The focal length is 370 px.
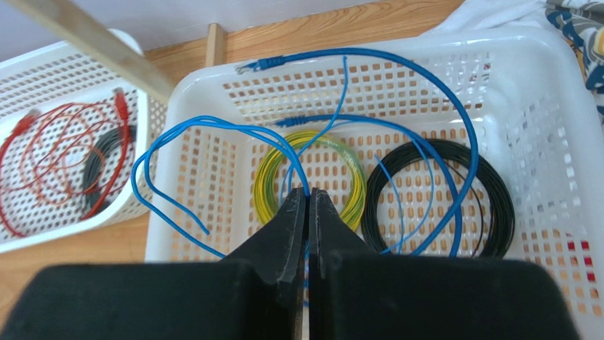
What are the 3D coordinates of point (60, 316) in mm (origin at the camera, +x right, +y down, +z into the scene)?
(-21, 13, 32)

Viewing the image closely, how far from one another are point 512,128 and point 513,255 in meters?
0.116

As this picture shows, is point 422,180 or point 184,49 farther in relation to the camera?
point 184,49

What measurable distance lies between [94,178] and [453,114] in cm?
43.8

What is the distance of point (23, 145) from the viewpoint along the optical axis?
522 mm

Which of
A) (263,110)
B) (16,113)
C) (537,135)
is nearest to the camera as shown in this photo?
(537,135)

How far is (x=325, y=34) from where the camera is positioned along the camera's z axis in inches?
17.69

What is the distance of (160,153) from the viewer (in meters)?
0.338

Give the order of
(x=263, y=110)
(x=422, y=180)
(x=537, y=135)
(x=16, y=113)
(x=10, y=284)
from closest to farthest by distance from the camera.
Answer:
(x=537, y=135)
(x=422, y=180)
(x=263, y=110)
(x=10, y=284)
(x=16, y=113)

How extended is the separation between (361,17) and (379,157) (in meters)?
0.185

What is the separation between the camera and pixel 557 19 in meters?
0.273

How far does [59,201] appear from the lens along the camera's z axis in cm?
47.9

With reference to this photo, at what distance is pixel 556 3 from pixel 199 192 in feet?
1.138

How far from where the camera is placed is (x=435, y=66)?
0.312 metres

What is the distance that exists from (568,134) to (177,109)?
0.328m

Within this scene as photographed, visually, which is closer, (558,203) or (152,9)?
(558,203)

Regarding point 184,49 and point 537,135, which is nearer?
point 537,135

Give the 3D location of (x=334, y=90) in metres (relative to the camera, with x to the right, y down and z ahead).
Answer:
(0.032, -0.078, 0.354)

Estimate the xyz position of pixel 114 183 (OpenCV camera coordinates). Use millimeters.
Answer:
(-235, 17, 457)

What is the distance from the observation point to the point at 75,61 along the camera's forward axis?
0.461 meters

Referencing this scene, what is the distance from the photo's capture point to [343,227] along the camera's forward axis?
0.102m

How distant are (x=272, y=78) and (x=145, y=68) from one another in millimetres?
112

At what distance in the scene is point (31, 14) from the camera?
8.88 inches
